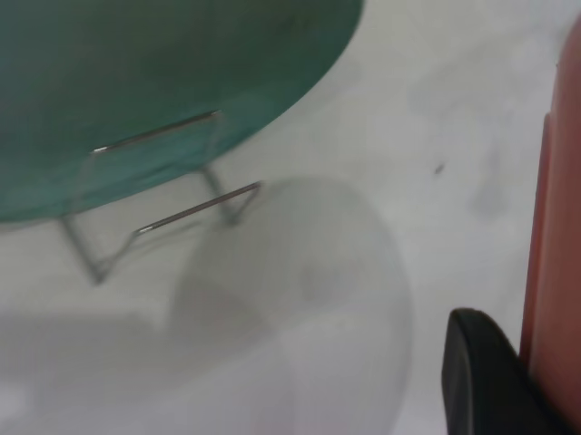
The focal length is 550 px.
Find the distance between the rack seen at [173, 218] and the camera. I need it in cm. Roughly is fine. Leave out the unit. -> 32
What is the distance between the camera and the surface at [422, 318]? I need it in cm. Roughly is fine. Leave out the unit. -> 36
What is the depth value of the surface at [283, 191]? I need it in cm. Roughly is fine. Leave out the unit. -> 35
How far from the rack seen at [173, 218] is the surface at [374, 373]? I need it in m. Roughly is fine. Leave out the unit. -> 0.15
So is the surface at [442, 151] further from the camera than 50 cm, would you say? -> No.
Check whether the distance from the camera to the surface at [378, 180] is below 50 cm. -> Yes.
